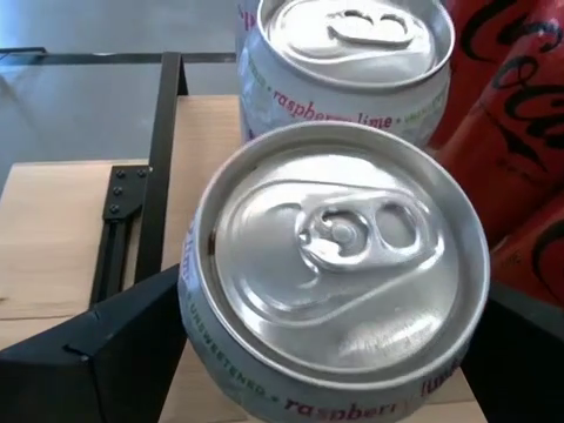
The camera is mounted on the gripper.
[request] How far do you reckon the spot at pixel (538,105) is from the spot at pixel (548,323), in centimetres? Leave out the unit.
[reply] 9.4
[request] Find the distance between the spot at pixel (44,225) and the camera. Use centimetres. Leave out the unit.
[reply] 36.4
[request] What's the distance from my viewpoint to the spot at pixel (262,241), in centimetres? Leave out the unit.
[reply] 7.5
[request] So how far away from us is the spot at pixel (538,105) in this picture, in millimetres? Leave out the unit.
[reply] 131
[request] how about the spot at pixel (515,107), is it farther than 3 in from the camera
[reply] yes
